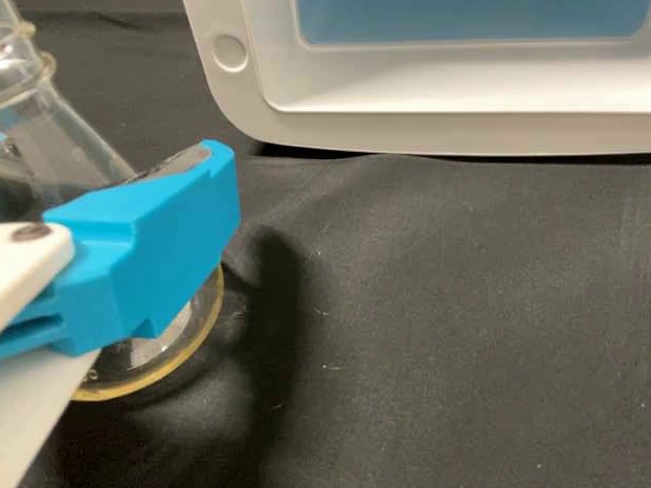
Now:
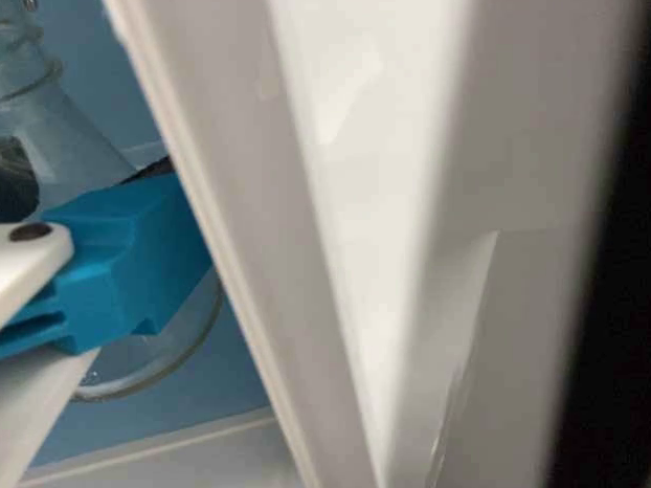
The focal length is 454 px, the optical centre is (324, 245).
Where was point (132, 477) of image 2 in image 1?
[504, 53]
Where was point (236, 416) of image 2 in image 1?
[578, 39]
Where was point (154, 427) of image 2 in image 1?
[513, 37]
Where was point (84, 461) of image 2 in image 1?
[464, 44]
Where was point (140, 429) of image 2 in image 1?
[503, 36]
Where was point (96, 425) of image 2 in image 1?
[467, 32]
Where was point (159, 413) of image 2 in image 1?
[515, 32]
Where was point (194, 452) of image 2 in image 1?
[548, 49]
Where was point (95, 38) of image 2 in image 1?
out of view
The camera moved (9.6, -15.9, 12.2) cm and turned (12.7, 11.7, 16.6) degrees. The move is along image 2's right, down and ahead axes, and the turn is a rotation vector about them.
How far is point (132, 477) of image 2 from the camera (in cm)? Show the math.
Match in image 1: (504, 53)
Lens distortion: small
Without the rotation = (504, 53) rotated by (-12.7, -11.7, -16.6) degrees = (355, 143)
Disparity in y = 143 − 477 = -334 px
Pixels from centre = 143 − 245 = -102 px
Depth = (focal length × move down − pixels from centre × move ahead) ÷ disparity = (454 × (-15.9) − (-102) × 12.2) ÷ (-334) = (-7218.6 − (-1244.4)) ÷ (-334) = -5974.2 ÷ (-334) = 17.9 cm
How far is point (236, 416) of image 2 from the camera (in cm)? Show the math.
Match in image 1: (578, 39)
Lens distortion: small
Without the rotation = (578, 39) rotated by (-12.7, -11.7, -16.6) degrees = (410, 119)
Disparity in y = 119 − 416 = -297 px
Pixels from centre = 119 − 245 = -126 px
Depth = (focal length × move down − pixels from centre × move ahead) ÷ disparity = (454 × (-15.9) − (-126) × 12.2) ÷ (-297) = (-7218.6 − (-1537.2)) ÷ (-297) = -5681.4 ÷ (-297) = 19.1 cm
